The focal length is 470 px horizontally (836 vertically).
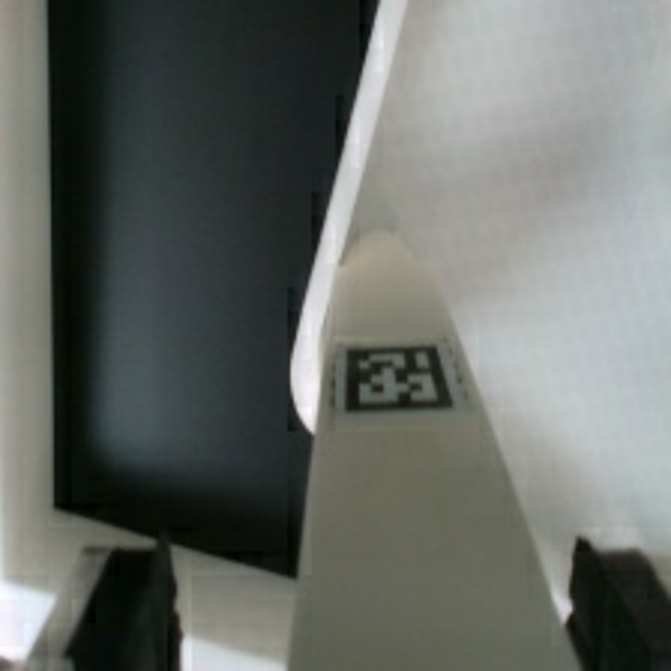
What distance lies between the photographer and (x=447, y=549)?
0.217ft

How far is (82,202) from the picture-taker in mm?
178

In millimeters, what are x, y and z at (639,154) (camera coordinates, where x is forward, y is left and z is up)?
(166, -105, 35)

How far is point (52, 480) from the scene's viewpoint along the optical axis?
0.20 metres

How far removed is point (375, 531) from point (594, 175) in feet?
0.46

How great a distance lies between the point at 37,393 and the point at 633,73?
0.23m

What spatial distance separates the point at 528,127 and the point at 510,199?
1.5 centimetres

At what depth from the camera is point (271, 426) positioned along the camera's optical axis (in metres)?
0.19

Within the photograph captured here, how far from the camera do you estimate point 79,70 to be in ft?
0.56

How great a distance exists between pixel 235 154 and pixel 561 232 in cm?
11.9

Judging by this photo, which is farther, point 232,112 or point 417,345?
point 232,112

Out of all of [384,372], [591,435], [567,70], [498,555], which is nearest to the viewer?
[498,555]

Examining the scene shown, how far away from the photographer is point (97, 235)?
0.18 m

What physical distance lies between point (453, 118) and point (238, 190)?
0.08 metres

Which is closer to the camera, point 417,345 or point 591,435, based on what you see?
point 417,345

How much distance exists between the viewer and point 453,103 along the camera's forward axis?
0.543 feet

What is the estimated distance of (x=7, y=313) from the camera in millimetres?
168

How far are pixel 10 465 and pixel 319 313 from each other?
0.12 m

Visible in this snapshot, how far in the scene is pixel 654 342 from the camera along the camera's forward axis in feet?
0.58

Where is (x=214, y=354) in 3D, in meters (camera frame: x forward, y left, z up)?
(0.186, 0.050, -0.005)

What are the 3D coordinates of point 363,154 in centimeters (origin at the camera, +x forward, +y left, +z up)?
(14.4, -0.7, 3.0)

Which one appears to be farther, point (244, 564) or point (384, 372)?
point (244, 564)

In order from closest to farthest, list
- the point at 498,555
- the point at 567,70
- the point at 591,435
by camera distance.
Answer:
the point at 498,555
the point at 567,70
the point at 591,435
